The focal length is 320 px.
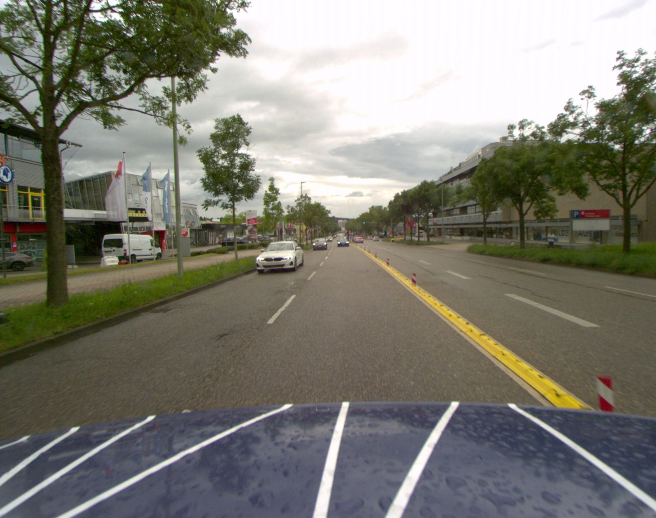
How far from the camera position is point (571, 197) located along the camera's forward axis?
1505 inches

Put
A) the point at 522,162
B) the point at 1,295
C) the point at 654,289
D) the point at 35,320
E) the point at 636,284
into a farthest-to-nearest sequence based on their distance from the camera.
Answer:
the point at 522,162 → the point at 1,295 → the point at 636,284 → the point at 654,289 → the point at 35,320

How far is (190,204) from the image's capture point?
6241cm

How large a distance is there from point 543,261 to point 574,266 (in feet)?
8.54

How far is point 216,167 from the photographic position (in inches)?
641

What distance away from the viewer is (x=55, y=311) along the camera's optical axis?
21.4 ft

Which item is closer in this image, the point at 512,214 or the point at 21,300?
the point at 21,300

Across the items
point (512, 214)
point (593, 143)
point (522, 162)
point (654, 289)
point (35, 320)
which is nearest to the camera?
point (35, 320)

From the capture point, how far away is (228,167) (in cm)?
1560

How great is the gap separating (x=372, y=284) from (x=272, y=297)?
3252 mm

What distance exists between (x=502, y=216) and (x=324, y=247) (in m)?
33.4

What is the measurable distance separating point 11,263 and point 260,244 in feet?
83.3

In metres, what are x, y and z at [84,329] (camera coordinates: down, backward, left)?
(1.29, -6.39, 4.48)

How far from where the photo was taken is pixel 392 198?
67.4m

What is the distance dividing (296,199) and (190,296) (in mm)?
35740

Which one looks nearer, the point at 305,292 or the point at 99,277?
the point at 305,292

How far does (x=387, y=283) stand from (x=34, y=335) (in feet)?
27.7

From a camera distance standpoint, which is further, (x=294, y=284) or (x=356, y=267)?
(x=356, y=267)

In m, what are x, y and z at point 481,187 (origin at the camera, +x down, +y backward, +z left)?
(-6.58, -28.63, -14.19)

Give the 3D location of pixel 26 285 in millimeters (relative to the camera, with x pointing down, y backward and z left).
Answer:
(899, -12120, 10536)

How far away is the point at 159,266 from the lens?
766 inches

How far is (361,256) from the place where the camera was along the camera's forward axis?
77.3 ft

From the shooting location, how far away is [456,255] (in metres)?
23.3
